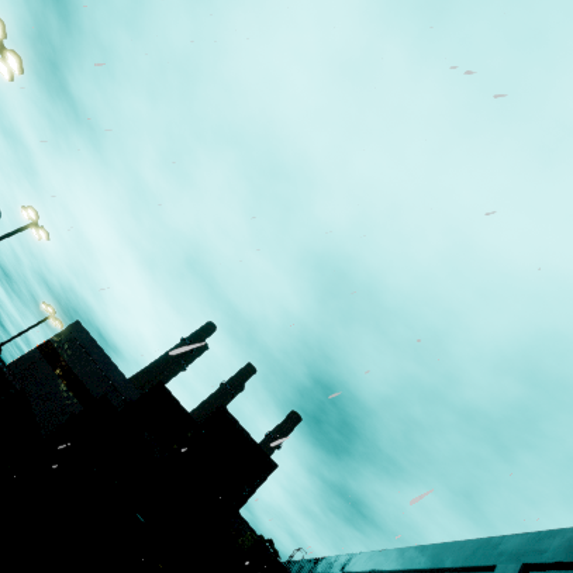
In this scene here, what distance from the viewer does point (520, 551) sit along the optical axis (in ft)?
41.5

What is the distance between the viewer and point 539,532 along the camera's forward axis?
496 inches

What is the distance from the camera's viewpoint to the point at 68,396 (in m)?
31.1

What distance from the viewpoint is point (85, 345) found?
32.9 meters

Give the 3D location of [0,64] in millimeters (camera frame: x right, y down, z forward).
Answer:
(-11369, -8862, 16660)

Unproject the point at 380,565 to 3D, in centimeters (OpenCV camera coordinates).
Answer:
(354, 1073, 1848)

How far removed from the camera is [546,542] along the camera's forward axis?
39.7 feet

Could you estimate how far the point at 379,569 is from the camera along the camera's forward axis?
18293mm

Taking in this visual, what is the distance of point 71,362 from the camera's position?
3224 cm

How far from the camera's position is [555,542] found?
1186cm

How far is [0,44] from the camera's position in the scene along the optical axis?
625 inches
